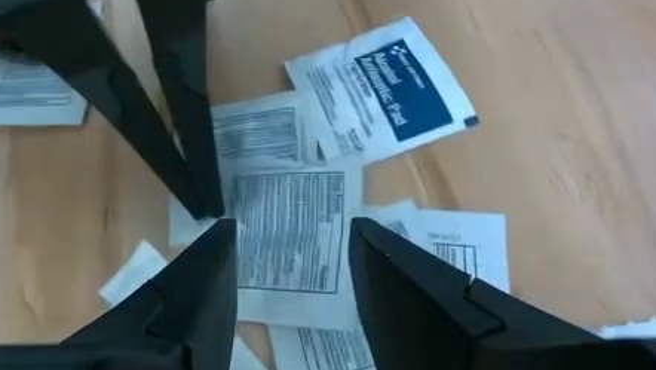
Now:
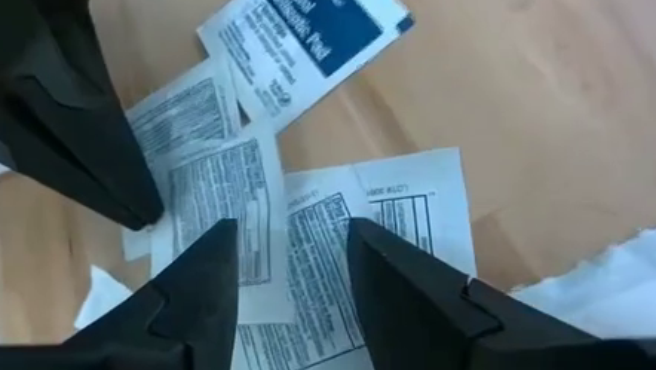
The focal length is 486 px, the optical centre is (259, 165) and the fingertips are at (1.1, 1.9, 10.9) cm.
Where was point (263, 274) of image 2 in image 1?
[330, 286]
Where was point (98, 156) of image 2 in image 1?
[196, 143]
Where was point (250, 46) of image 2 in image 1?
[336, 94]
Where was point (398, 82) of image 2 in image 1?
[458, 164]
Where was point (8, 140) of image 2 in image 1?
[123, 102]
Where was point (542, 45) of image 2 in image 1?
[573, 170]
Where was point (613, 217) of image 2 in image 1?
[606, 305]
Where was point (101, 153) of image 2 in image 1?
[199, 142]
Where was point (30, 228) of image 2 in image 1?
[60, 188]
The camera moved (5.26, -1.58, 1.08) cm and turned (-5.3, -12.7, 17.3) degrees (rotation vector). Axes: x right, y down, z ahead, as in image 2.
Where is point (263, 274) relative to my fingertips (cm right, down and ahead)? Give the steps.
Match in image 1: (330, 286)
Lens distortion: small
With the camera's turn undone = (330, 286) rotated by (5.3, 12.7, -17.3) degrees = (470, 202)
Disparity in x = 470 - 263 = 207 px
Pixels from centre = 470 - 259 = 211 px
Depth = (focal length * move right - pixels from centre * move ahead) / disparity = (486 * 5.26 - 211 * 1.08) / 207 = (2556.36 - 227.88) / 207 = 2328.48 / 207 = 11.2 cm
Right of the camera = (x - centre x) * depth / focal length = (263 - 259) * 11.2 / 486 = 0.1 cm
Down from the camera = (y - centre y) * depth / focal length = (274 - 165) * 11.2 / 486 = 2.5 cm
Offset = (right, down, depth) - fingertips = (0.1, 2.5, 11.2) - (1.1, 1.9, 10.9) = (-1.0, 0.6, 0.3) cm
Would closing now pinch that exact spot? yes
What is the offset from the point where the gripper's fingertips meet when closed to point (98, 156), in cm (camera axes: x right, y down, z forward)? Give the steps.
Match in image 1: (196, 143)
Lens distortion: small
With the camera's turn undone = (196, 143) rotated by (5.3, 12.7, -17.3) degrees = (292, 102)
Disparity in x = 292 - 98 = 194 px
Pixels from centre = 292 - 259 = 33 px
Depth = (focal length * move right - pixels from centre * move ahead) / disparity = (486 * 5.26 - 33 * 1.08) / 194 = (2556.36 - 35.64) / 194 = 2520.72 / 194 = 13.0 cm
Right of the camera = (x - centre x) * depth / focal length = (98 - 259) * 13.0 / 486 = -4.3 cm
Down from the camera = (y - centre y) * depth / focal length = (156 - 165) * 13.0 / 486 = -0.2 cm
Offset = (right, down, depth) - fingertips = (-4.3, -0.2, 13.0) - (1.1, 1.9, 10.9) = (-5.4, -2.1, 2.1) cm
Would closing now pinch that exact spot? no
